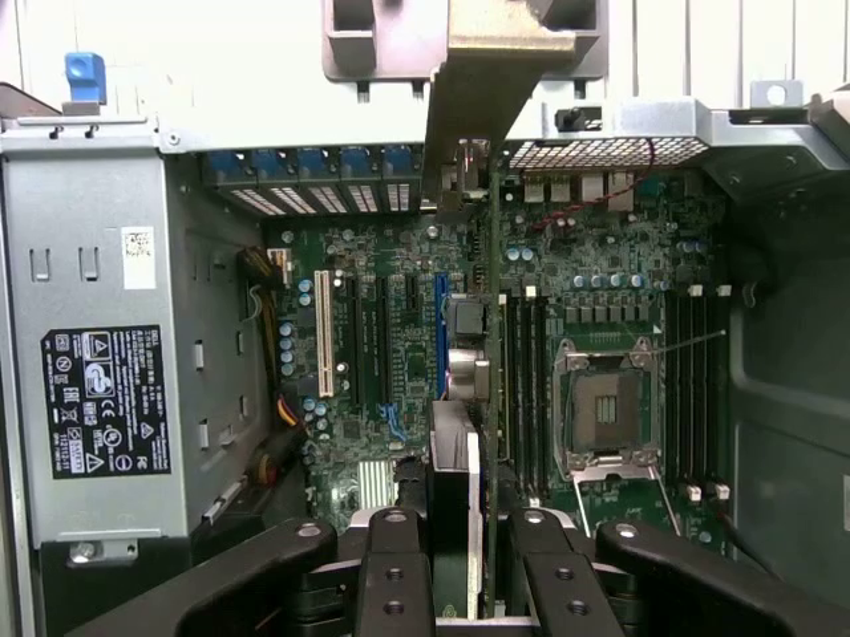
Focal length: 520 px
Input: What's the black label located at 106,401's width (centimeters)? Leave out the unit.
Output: 5.0
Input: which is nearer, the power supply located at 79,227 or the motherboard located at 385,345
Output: power supply
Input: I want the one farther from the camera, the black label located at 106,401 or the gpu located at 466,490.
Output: black label
